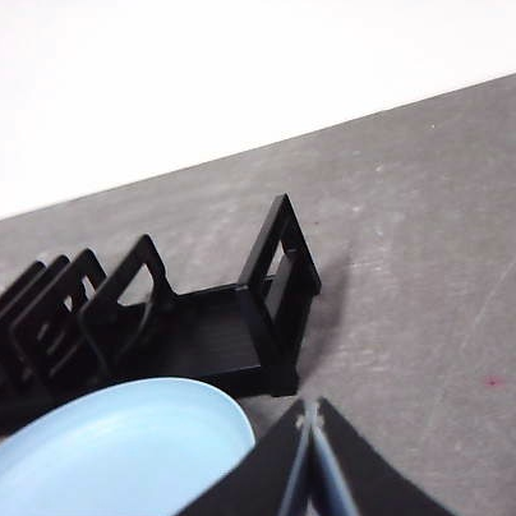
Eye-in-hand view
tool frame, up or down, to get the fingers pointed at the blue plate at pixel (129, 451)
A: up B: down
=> B
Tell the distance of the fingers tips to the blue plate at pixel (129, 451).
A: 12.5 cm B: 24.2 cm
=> B
